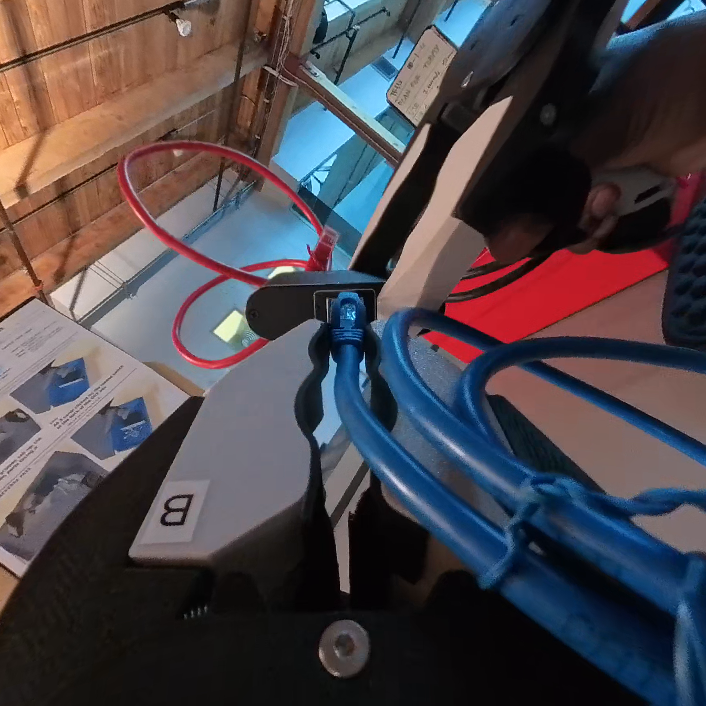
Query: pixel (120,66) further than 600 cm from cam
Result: No
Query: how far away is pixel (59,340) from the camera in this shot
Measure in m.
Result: 0.650 m
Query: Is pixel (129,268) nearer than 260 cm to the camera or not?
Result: No
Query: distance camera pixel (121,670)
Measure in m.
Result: 0.047 m
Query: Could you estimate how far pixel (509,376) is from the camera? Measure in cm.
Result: 42.7 cm
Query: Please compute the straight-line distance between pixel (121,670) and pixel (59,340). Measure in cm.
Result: 74.3 cm
